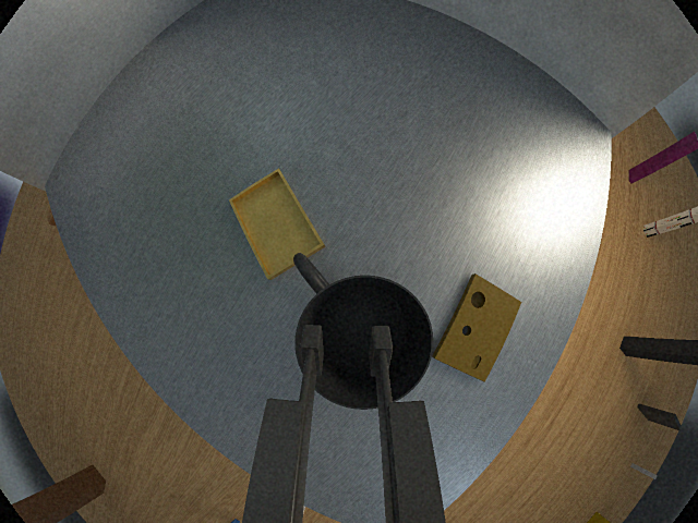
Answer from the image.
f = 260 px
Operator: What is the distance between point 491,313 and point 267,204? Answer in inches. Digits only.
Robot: 10.4
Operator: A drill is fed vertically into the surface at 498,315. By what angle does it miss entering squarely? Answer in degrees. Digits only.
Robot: 0
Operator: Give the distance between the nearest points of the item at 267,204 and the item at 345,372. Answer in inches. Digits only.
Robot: 0.7
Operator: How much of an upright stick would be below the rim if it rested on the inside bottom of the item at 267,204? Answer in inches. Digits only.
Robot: 0.3
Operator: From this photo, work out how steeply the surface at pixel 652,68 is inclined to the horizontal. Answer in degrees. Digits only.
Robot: 90
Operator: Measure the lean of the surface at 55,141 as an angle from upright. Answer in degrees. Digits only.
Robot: 0
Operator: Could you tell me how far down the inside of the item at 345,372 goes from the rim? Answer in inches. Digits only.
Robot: 3.0
